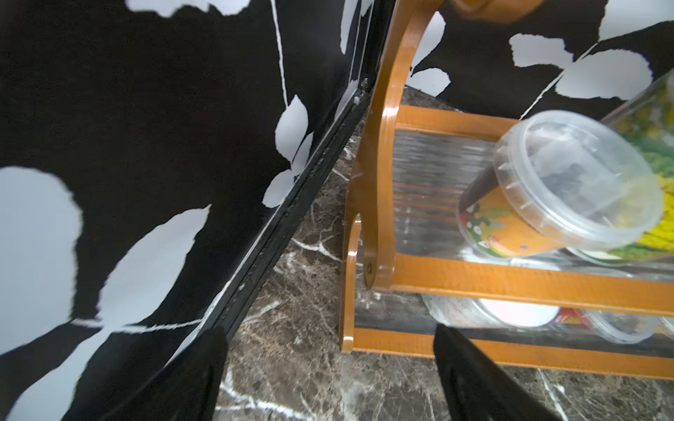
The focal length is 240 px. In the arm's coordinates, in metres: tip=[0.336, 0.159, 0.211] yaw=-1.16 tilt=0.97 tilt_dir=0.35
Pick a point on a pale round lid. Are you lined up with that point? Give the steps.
Pale round lid: pixel (523, 314)
Where the gripper would land, going straight down: (316, 340)
Gap right in the image ≈ 0.154 m
Gap up in the image ≈ 0.015 m
Image right, in the arm's axes = (cos(yaw), sin(yaw)) = (cos(-1.16), sin(-1.16)) = (0.399, -0.917)
Image up, in the arm's axes = (-sin(yaw), cos(yaw)) = (0.917, 0.399)
Move = gap right × image right + gap up × image up = 0.154 × (0.399, -0.917) + 0.015 × (0.917, 0.399) = (0.075, -0.135) m
Goal = tip + move = (0.336, 0.159) + (0.075, -0.135) = (0.411, 0.024) m
Distance to move = √(0.075² + (-0.135)²) = 0.154 m
Lined up (within 0.02 m)? 0.154 ≥ 0.02, so no
